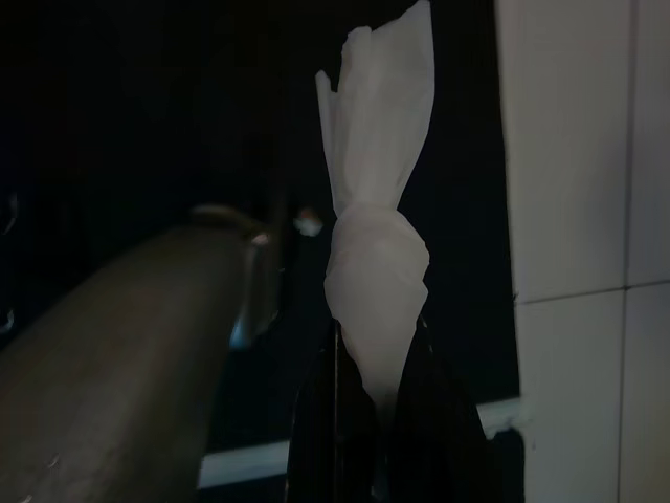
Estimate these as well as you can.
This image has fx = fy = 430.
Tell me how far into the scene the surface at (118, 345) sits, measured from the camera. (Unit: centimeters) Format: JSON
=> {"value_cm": 13}
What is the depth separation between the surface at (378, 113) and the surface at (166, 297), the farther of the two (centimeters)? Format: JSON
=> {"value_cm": 4}
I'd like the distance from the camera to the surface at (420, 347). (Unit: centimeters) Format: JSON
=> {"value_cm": 7}
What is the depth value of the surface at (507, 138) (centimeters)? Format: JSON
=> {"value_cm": 50}
